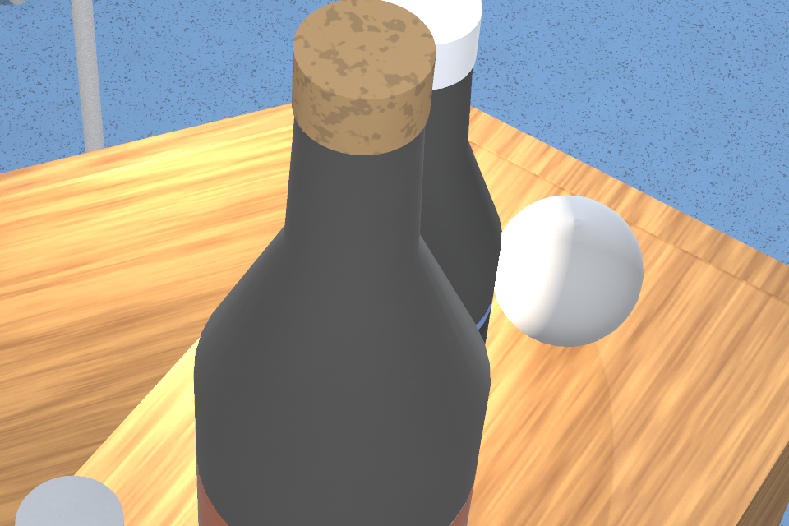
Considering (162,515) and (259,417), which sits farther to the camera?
(162,515)

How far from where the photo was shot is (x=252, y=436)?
18.47 inches

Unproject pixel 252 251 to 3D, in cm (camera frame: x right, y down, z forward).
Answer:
(-6.3, -0.5, 85.1)

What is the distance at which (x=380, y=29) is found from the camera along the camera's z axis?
0.408m

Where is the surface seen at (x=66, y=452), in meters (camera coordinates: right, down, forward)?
(-0.156, 0.090, 0.914)

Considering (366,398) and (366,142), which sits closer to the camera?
(366,142)

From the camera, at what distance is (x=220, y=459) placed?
483mm

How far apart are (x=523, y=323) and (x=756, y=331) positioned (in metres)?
0.099

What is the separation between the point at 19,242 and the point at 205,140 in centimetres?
8.7

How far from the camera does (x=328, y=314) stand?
0.446m

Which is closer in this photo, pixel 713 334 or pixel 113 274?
pixel 713 334

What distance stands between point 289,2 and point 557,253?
2.452 metres

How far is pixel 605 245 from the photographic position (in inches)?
27.47

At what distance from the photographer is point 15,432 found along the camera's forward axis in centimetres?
88.6

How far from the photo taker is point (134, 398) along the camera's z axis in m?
0.902

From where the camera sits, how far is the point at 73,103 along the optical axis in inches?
115.47

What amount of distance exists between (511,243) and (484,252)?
13.4cm
